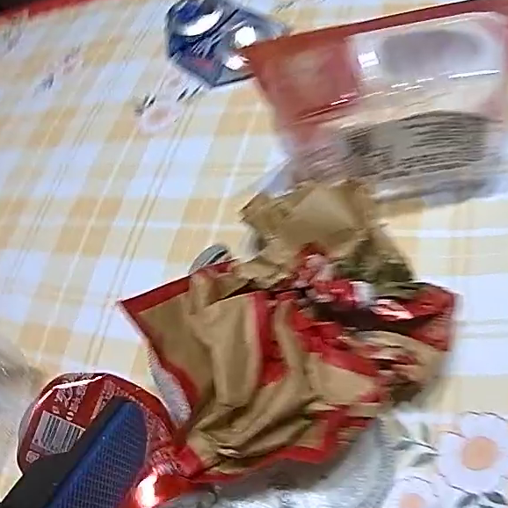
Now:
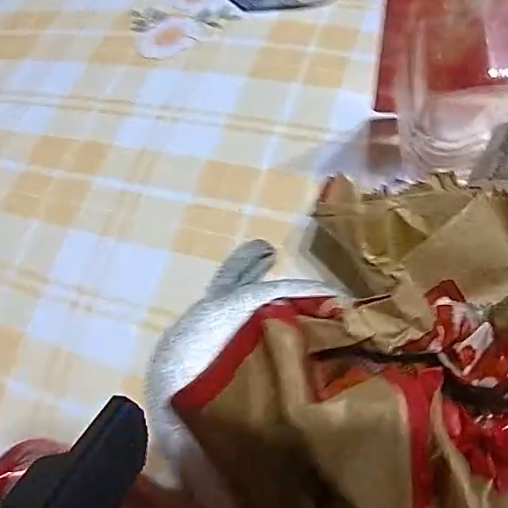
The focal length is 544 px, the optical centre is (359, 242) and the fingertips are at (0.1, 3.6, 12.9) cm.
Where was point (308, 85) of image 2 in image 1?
[254, 135]
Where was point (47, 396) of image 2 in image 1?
[88, 367]
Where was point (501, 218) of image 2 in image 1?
[341, 196]
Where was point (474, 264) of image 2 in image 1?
[324, 229]
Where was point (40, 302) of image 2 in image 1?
[82, 308]
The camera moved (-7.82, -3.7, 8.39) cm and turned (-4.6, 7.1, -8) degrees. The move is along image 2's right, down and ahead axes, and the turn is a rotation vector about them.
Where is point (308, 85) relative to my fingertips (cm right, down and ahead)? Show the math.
In image 1: (254, 135)
Lens distortion: small
Without the rotation = (254, 135) rotated by (4.6, -7.1, 8) degrees = (199, 66)
Disparity in x = 199 - 308 = -109 px
Pixels from centre = 199 - 359 = -160 px
Depth = (focal length * move right - pixels from centre * move ahead) / disparity = (544 * (-7.82) - (-160) * 8.39) / (-109) = (-4254.08 - (-1342.4)) / (-109) = -2911.68 / (-109) = 26.7 cm
Right of the camera ≈ -2.6 cm
Down from the camera ≈ -8.0 cm
From the fingertips = (right, down, depth) - fingertips = (-2.6, -8.0, 26.7) - (0.1, 3.6, 12.9) = (-2.7, -11.6, 13.8) cm
If I closed now, would that point be between the fingertips? no
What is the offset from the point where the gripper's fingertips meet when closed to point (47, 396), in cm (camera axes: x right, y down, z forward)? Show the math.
In image 1: (88, 367)
Lens distortion: too large to triangulate
Depth by eye ≈ 18.9 cm
Right of the camera ≈ -12.8 cm
Down from the camera ≈ 6.3 cm
From the fingertips = (right, down, depth) - fingertips = (-12.8, 6.3, 18.9) - (0.1, 3.6, 12.9) = (-12.9, 2.7, 6.0) cm
If I closed now, would that point be between the fingertips? no
